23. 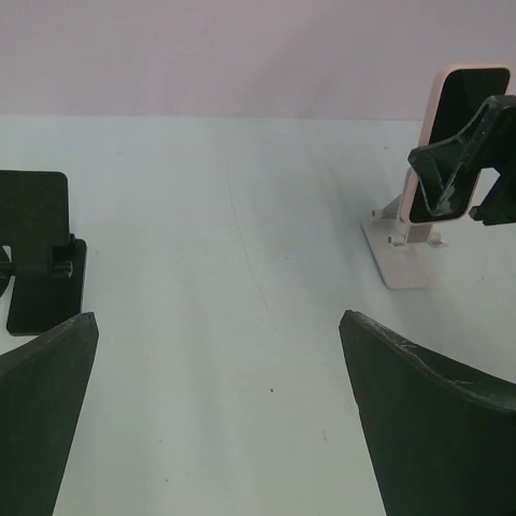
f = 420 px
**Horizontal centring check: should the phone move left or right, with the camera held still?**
Left

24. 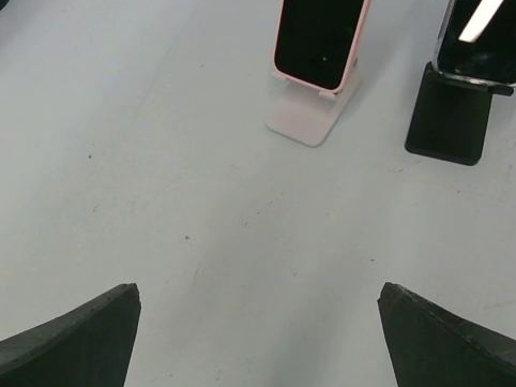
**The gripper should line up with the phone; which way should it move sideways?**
Right

